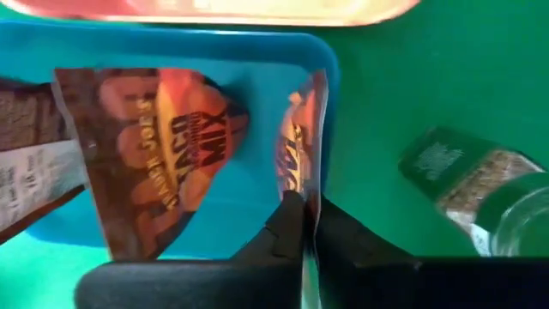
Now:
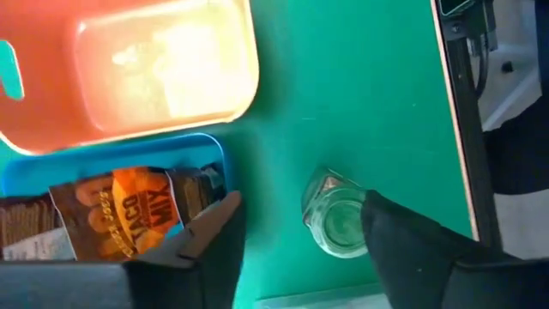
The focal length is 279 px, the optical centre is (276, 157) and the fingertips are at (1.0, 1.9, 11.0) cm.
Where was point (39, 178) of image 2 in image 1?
[35, 57]
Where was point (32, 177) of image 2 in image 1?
[25, 52]
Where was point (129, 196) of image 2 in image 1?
[180, 116]
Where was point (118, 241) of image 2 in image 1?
[159, 184]
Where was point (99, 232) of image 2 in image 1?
[133, 166]
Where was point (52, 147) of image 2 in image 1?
[65, 11]
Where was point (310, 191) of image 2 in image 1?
[445, 163]
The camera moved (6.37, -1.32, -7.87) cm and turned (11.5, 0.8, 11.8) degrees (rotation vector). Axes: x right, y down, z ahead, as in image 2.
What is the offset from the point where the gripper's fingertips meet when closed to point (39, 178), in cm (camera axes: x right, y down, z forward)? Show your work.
Same point in image 1: (35, 57)
Lens distortion: small, but the parallax is too slight for a reliable depth
Depth by eye: about 25.0 cm
Right of the camera: about -21.7 cm
Down from the camera: about 2.0 cm
Offset = (right, down, depth) - fingertips = (-21.7, 2.0, 25.0) - (1.0, 1.9, 11.0) = (-22.7, 0.1, 14.0) cm
Is that point where the fingertips would close? no
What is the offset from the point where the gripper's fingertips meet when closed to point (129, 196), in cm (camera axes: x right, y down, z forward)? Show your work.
Same point in image 1: (180, 116)
Lens distortion: small
Corrected for the turn = (180, 116) rotated by (-11.5, -0.8, -11.8) degrees = (175, 193)
Parallax in x = 175 - 129 = 46 px
Pixels from centre = 175 - 276 = -101 px
Depth = (focal length * move right - pixels from centre * move ahead) / parallax = (279 * 6.37 - (-101) * (-7.87)) / 46 = (1777.23 - 794.87) / 46 = 982.36 / 46 = 21.4 cm
Right of the camera: about -11.4 cm
Down from the camera: about 3.1 cm
Offset = (right, down, depth) - fingertips = (-11.4, 3.1, 21.4) - (1.0, 1.9, 11.0) = (-12.4, 1.2, 10.4) cm
Is that point where the fingertips would close? no
